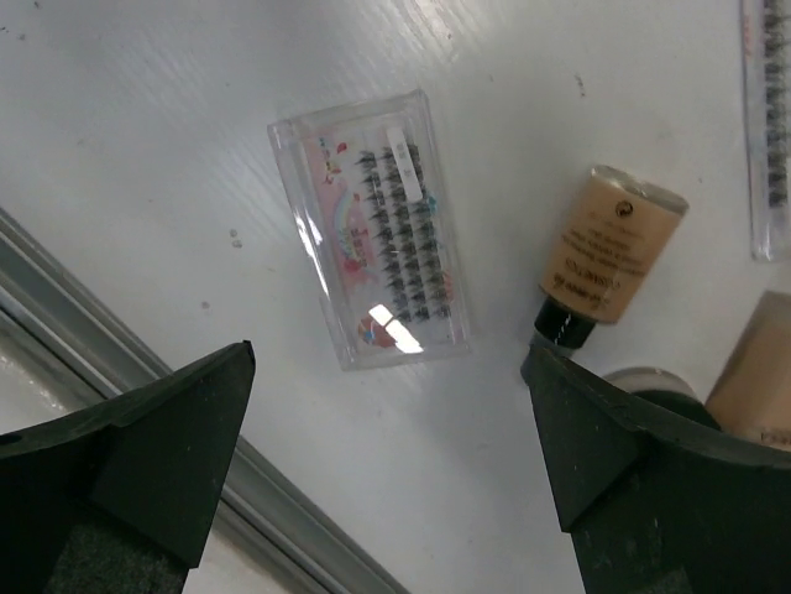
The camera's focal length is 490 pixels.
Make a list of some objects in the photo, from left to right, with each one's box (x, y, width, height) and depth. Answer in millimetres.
1. false eyelash box: [268, 90, 200, 280]; 206 mm
2. brown cosmetic bottle: [534, 166, 154, 190]; 170 mm

